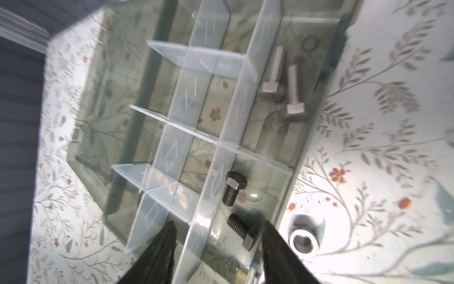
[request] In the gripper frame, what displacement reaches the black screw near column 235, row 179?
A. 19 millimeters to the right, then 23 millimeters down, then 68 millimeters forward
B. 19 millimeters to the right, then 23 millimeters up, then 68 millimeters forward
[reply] A.
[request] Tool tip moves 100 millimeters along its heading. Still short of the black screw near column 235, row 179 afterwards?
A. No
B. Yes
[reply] A.
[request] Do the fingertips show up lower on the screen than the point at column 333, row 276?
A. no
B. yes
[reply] A.
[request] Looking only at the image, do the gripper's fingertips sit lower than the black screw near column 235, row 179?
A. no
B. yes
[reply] B.
